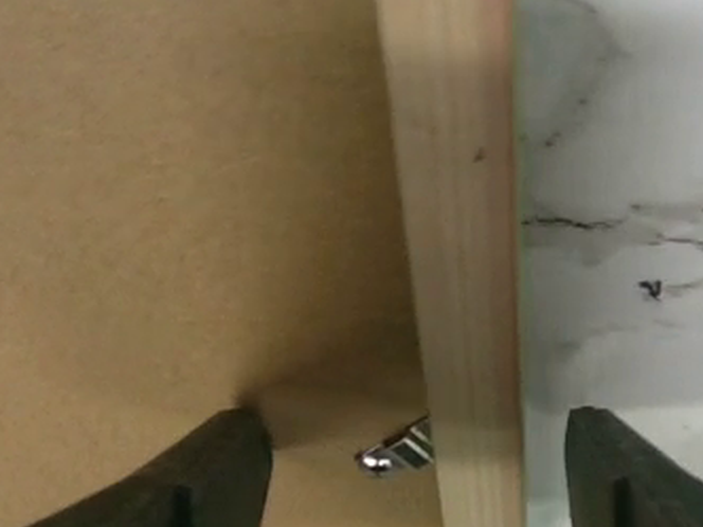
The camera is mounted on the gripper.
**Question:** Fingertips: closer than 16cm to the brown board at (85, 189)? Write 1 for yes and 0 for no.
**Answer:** 1

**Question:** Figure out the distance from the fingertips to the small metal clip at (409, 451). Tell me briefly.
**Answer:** The separation between the fingertips and the small metal clip at (409, 451) measures 10mm.

